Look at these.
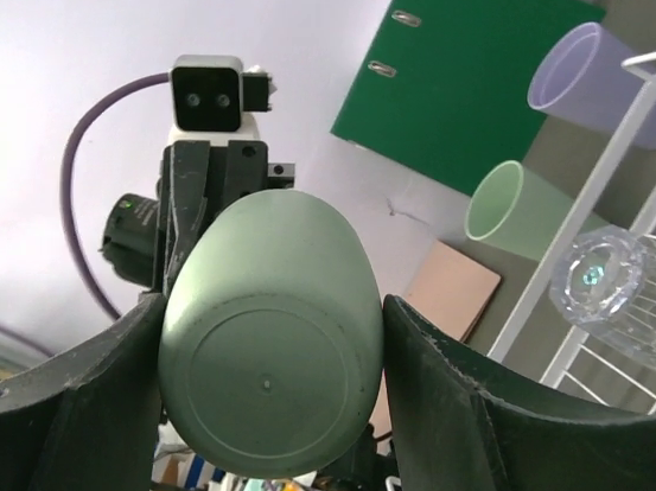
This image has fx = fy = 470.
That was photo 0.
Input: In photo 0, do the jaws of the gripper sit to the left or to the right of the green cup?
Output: left
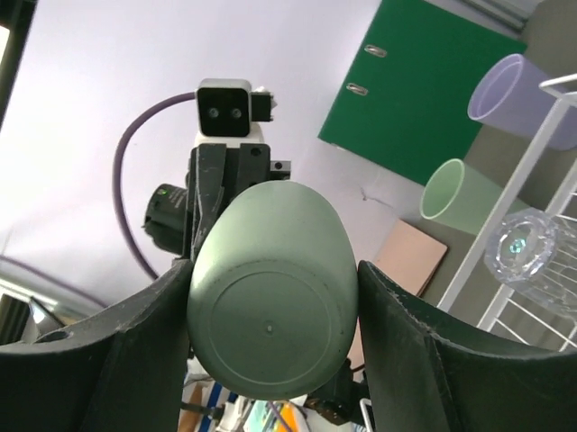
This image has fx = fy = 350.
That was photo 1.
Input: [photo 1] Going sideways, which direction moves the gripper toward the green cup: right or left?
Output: right
